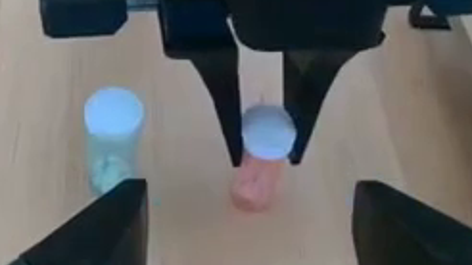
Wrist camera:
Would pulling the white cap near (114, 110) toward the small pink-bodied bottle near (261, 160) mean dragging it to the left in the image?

no

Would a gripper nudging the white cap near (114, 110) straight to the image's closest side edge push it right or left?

left

